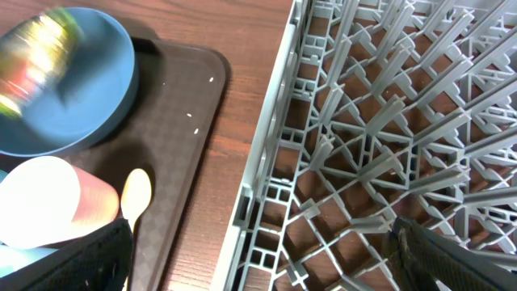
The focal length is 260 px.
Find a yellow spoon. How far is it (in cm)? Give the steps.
Pixel: (137, 192)
Edges: (122, 196), (148, 204)
Size in the image = √((148 - 122)² + (204 - 196)²) = 27 px
Physical size ≈ 3.2 cm
Depth = focal length · physical size / size in the image = 260 · 3.2 / 27 = 30.8 cm
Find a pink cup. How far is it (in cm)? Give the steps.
Pixel: (58, 202)
Edges: (45, 157), (64, 240)
Size in the image = √((64 - 45)² + (240 - 157)²) = 85 px
Physical size ≈ 7.5 cm
Depth = focal length · physical size / size in the image = 260 · 7.5 / 85 = 22.9 cm
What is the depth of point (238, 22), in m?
0.38
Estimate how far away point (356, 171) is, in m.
0.28
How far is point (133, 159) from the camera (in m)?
0.32
